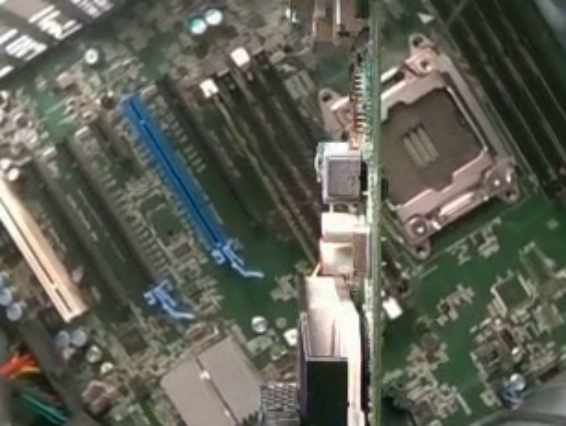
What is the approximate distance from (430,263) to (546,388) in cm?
9.5

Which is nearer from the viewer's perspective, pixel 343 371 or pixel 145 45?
pixel 343 371

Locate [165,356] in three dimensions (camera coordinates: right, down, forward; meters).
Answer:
(-0.062, 0.075, 0.389)

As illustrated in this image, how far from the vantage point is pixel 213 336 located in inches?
15.18

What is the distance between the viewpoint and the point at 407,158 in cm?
37.9

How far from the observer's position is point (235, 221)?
38.2 cm

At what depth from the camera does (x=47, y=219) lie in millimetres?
386

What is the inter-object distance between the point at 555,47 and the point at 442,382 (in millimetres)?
187

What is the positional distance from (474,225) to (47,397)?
0.768 ft

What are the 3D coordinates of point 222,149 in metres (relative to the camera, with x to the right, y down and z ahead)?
(-0.031, -0.033, 0.381)

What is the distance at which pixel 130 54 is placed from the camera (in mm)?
380

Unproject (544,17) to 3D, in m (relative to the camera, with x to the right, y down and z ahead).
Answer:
(0.137, -0.102, 0.374)

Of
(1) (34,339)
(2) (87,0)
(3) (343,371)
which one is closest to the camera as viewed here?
(3) (343,371)

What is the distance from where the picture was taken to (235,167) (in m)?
0.381

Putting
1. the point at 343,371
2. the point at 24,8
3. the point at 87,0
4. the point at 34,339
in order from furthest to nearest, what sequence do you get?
1. the point at 34,339
2. the point at 87,0
3. the point at 24,8
4. the point at 343,371

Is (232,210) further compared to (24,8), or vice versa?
(232,210)

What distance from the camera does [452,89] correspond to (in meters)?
0.376

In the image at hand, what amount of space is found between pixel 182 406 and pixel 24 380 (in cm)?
7.9

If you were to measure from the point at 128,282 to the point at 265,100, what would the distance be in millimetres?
119

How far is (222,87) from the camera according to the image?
1.223 ft

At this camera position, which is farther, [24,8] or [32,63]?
[32,63]

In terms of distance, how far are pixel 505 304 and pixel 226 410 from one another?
15.8 centimetres

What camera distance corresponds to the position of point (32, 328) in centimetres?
37.9
